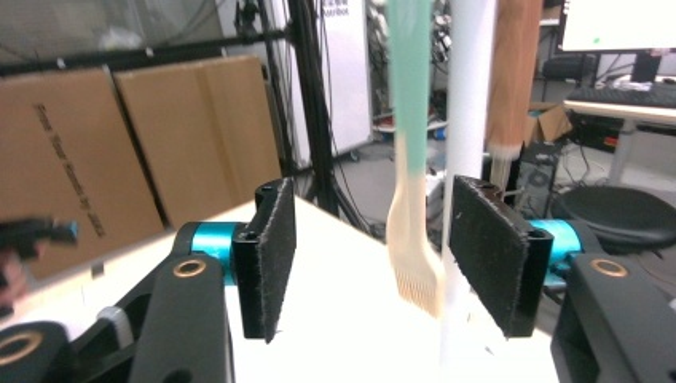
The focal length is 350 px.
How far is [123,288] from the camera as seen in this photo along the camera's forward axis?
1.990 ft

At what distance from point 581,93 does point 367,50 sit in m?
1.483

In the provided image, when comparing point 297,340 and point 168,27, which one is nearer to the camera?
point 297,340

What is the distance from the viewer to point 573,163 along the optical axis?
232.9 centimetres

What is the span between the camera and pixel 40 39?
2.106 metres

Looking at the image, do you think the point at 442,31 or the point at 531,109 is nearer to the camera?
the point at 531,109

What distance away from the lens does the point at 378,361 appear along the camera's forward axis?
16.65 inches

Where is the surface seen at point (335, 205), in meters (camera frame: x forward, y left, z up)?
(1.740, 0.015, -0.072)

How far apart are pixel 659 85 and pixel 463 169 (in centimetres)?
167.8

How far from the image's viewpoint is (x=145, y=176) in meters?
1.907

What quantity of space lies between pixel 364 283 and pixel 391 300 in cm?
5.6

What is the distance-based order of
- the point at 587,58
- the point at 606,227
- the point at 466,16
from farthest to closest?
1. the point at 587,58
2. the point at 606,227
3. the point at 466,16

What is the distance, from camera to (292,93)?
5.925 feet

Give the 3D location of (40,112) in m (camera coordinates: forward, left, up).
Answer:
(1.535, 1.332, 0.349)

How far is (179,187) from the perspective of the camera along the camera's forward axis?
1.940m

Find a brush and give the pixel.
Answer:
[415, 240]

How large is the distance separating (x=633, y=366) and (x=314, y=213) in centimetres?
73.1

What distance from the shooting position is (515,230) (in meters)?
0.071
